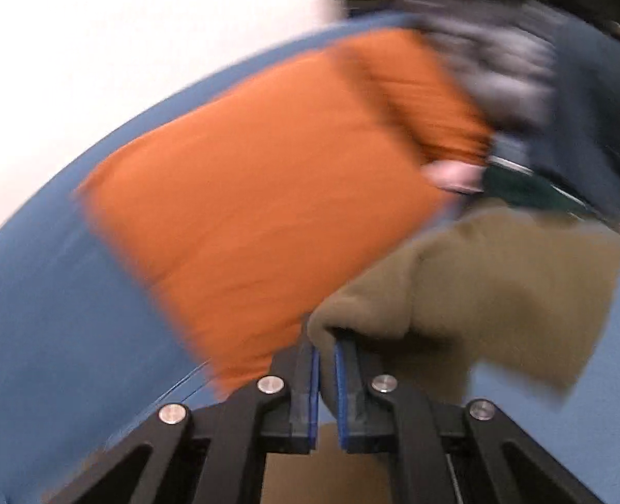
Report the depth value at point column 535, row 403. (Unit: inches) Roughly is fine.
9

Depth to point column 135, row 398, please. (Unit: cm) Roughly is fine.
46

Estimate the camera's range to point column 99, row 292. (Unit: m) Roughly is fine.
0.43

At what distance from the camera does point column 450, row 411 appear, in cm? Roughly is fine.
7

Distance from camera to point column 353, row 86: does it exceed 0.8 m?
no

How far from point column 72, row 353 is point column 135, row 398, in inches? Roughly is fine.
5

